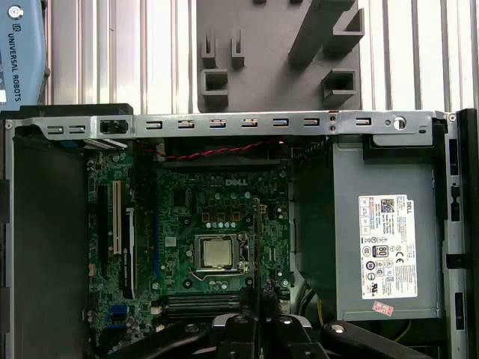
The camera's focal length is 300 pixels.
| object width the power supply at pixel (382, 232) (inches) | 3.1 |
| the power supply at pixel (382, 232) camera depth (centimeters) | 22.6 |
